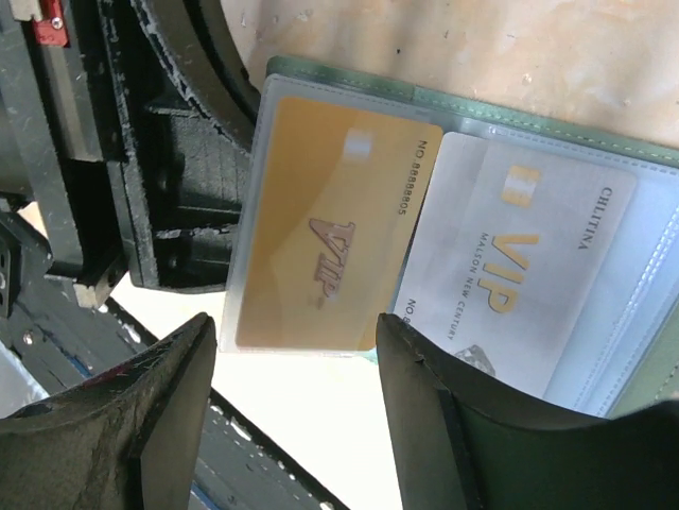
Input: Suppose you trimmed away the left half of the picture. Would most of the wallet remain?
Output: yes
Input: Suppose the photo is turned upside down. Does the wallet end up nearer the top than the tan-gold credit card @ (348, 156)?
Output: yes
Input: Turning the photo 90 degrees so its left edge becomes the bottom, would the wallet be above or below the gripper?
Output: above
